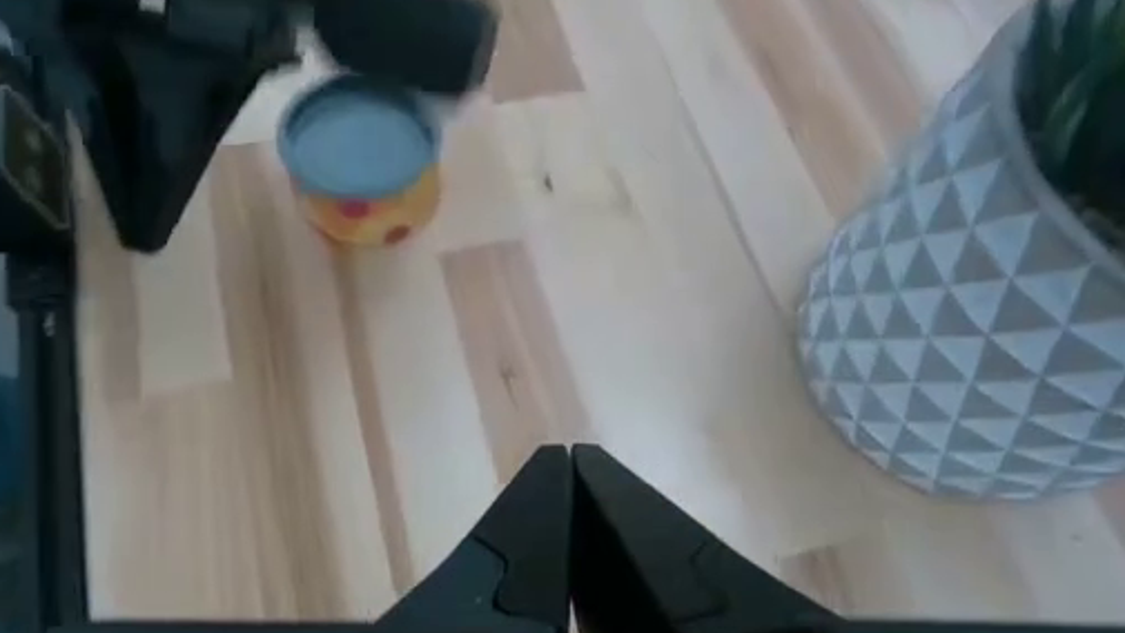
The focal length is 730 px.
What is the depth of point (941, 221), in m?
0.205
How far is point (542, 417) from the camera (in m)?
0.277
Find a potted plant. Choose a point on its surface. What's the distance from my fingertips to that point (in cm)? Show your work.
Where the fingertips would meet: pixel (573, 481), depth ~ 10.9 cm
Potted plant: pixel (1005, 306), depth ~ 19.2 cm
Ahead = object depth - fingertip depth = 19.2 - 10.9 = 8.3 cm
Right of the fingertips ~ 12.3 cm
Down from the fingertips ~ -3.2 cm
Straight-line distance = sqrt(ahead**2 + right**2 + down**2) = sqrt(8.3**2 + 12.3**2 + (-3.2)**2) = 15.2 cm
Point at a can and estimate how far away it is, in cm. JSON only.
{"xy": [362, 137], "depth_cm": 25.9}
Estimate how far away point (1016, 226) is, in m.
0.182
